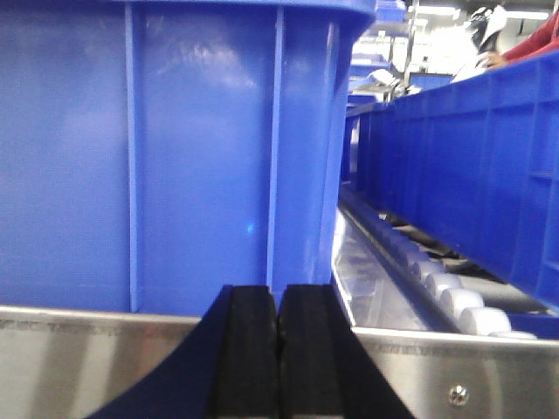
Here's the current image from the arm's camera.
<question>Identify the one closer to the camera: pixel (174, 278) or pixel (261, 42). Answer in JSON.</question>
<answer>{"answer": "pixel (261, 42)"}</answer>
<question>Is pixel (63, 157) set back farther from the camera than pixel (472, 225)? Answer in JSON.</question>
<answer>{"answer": false}</answer>
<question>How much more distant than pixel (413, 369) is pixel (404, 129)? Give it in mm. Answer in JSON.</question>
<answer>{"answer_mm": 338}</answer>
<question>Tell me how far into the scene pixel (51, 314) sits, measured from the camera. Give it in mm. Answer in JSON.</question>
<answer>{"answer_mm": 210}</answer>
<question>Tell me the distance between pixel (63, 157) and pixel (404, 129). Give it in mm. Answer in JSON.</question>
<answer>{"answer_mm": 449}</answer>
